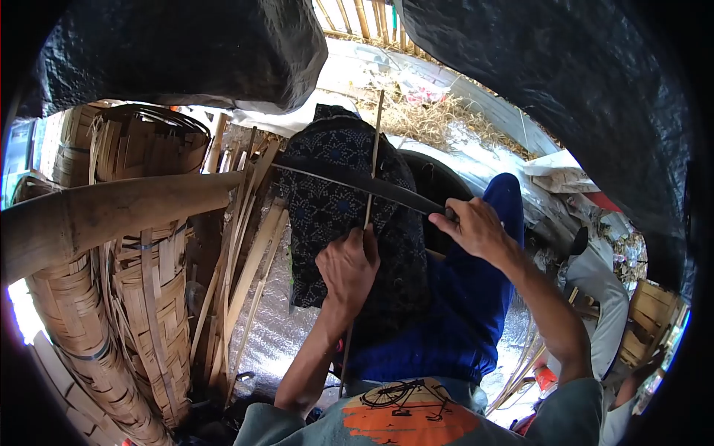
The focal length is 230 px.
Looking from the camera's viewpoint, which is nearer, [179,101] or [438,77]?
[179,101]

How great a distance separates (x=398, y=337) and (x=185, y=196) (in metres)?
0.417

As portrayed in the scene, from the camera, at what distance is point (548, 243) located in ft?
2.724

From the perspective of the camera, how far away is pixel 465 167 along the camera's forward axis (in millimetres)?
856

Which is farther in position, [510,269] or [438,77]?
[438,77]

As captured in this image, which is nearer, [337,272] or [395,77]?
[337,272]

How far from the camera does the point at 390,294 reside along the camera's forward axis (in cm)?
32.4

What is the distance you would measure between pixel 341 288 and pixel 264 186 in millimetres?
308

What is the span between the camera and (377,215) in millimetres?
348

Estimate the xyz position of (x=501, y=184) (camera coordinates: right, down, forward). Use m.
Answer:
(0.364, -0.072, 0.470)

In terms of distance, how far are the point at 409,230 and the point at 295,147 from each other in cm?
22.9

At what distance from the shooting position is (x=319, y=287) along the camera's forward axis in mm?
344

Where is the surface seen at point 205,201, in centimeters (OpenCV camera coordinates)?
(-28.4, -2.4, 37.4)

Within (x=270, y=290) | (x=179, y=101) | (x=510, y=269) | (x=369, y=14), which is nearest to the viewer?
(x=510, y=269)

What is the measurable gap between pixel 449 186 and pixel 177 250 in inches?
29.65

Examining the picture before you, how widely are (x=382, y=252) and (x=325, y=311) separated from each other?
121 millimetres

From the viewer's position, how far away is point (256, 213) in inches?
19.41

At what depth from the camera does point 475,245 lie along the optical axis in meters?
0.307

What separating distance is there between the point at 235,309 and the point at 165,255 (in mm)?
242

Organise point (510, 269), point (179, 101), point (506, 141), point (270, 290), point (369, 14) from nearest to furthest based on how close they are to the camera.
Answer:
point (510, 269) → point (270, 290) → point (179, 101) → point (369, 14) → point (506, 141)

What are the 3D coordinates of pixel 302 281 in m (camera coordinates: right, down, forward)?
(-0.081, 0.111, 0.353)

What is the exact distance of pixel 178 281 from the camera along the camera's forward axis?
45.2 centimetres

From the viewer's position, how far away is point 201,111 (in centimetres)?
104.5
